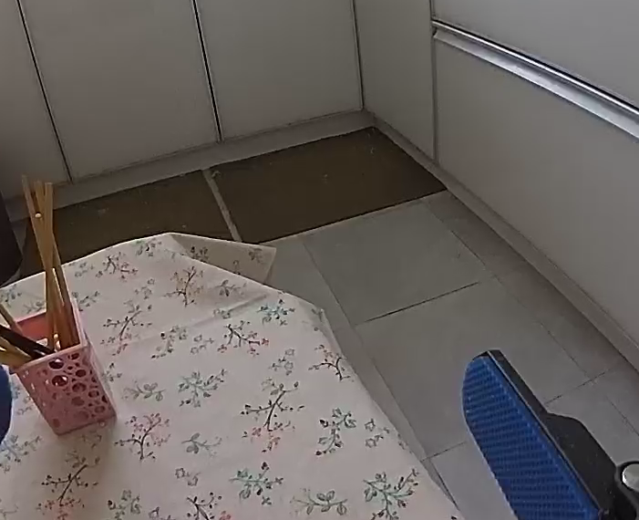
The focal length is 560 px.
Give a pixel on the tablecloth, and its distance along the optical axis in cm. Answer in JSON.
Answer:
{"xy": [248, 516], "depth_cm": 43.0}

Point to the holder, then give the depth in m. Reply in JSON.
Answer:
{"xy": [65, 384], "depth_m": 0.478}

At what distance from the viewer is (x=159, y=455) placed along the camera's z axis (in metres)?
0.482

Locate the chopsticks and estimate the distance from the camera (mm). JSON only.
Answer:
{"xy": [46, 261], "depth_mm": 492}

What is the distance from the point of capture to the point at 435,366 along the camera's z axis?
89.0cm

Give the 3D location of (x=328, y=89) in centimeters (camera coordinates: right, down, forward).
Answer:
(3.1, -45.4, 146.8)

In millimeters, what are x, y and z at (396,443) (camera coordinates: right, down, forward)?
(72, 163, 481)

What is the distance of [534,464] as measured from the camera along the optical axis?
0.302ft

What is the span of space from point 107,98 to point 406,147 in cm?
77.7

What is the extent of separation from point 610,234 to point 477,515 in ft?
1.417

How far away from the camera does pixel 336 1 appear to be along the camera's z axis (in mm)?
1327

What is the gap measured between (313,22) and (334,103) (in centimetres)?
24.2

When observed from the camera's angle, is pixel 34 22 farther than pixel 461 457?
Yes

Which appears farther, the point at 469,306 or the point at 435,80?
the point at 435,80

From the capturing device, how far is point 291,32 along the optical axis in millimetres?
1334

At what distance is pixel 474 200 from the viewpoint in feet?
3.914

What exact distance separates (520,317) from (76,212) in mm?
1099

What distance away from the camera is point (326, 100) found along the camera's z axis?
1483 millimetres

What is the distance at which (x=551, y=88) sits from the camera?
779mm

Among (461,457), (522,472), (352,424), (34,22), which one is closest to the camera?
(522,472)
